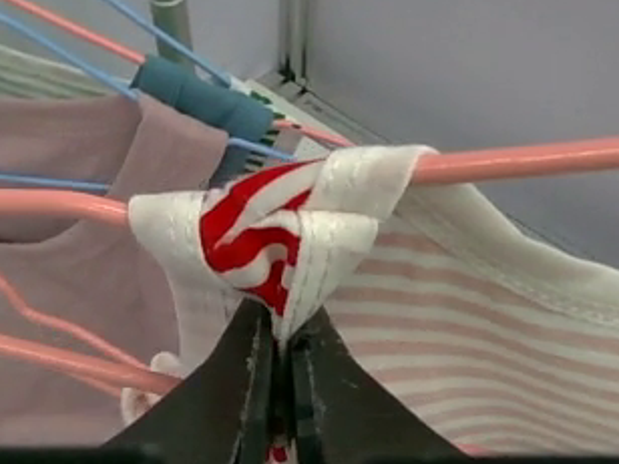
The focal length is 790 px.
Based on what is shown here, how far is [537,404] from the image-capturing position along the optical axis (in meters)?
0.17

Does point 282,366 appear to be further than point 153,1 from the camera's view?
No

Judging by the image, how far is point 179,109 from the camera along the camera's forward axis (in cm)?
37.3

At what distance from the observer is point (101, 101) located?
0.36 meters

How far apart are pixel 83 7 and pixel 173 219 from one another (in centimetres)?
62.3

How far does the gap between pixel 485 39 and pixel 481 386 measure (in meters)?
0.65

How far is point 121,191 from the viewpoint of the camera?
392 mm

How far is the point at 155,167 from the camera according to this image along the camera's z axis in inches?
14.94

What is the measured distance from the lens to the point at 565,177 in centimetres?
79.8

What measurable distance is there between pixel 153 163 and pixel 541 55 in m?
0.48

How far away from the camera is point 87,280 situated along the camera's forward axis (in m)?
0.46

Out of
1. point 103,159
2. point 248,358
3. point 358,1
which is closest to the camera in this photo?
point 248,358

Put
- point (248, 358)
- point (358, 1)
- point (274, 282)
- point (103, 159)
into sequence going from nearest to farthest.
point (248, 358)
point (274, 282)
point (103, 159)
point (358, 1)

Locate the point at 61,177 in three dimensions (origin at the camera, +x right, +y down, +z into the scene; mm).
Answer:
(-129, -28, 404)

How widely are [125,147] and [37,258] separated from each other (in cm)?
10.2

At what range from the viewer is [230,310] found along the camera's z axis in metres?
0.14

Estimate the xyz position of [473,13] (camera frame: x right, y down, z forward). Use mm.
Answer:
(159, -213, 759)

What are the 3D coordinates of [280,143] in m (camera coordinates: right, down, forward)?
(-0.015, -0.044, 0.392)

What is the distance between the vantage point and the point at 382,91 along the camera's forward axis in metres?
0.91

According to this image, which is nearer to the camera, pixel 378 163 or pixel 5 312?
pixel 378 163

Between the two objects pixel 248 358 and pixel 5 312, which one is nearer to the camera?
pixel 248 358

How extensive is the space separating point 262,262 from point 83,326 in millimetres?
394

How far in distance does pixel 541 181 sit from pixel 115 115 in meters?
0.56
